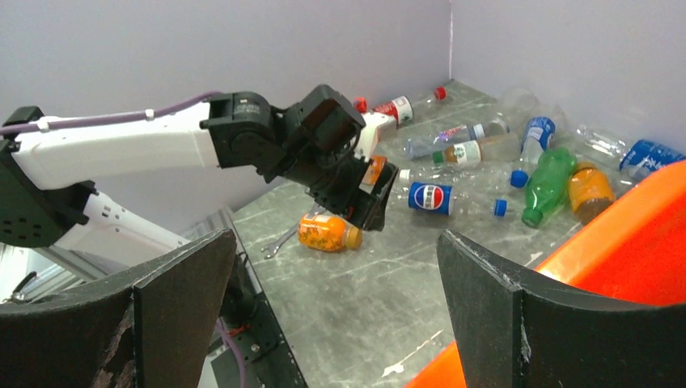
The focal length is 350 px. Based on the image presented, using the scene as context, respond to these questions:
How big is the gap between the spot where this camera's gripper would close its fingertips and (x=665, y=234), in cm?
19.5

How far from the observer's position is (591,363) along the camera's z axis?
5.8cm

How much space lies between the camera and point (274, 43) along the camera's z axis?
0.700 m

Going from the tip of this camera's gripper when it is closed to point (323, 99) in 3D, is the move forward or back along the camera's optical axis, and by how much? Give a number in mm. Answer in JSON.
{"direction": "forward", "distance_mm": 223}

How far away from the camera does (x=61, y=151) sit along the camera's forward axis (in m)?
0.333

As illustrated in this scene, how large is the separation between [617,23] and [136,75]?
0.817 m

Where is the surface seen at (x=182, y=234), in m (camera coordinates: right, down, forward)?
(-0.396, 0.101, 0.828)

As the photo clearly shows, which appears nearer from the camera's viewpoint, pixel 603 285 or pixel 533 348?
pixel 533 348

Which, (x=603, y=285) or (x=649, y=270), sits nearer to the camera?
(x=603, y=285)

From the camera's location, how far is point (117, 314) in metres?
0.075

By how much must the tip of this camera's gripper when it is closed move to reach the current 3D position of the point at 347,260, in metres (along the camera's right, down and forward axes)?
(0.002, 0.111, 0.519)

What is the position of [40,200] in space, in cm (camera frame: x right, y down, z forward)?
(-31.3, 0.9, 35.1)

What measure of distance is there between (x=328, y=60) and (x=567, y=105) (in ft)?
1.697

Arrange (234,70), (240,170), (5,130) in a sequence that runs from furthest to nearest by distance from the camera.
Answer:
(240,170) → (234,70) → (5,130)

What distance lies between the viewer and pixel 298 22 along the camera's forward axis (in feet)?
2.303

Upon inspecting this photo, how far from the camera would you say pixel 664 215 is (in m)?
0.190

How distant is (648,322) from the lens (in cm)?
4.5

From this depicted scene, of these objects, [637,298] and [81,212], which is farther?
[81,212]

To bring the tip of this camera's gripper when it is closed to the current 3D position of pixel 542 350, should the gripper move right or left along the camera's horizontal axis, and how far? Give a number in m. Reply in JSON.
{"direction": "right", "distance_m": 0.044}

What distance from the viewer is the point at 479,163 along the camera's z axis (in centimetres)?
73.9

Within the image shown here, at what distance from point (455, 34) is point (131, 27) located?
0.734 m

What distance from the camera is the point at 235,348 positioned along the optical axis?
584 millimetres

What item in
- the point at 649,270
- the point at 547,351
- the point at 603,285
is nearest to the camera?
the point at 547,351

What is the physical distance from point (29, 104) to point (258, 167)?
1.488ft

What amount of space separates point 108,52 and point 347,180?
0.456m

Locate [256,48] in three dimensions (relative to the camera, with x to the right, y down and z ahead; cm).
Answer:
(-18.2, -28.3, 68.6)

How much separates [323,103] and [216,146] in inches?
4.75
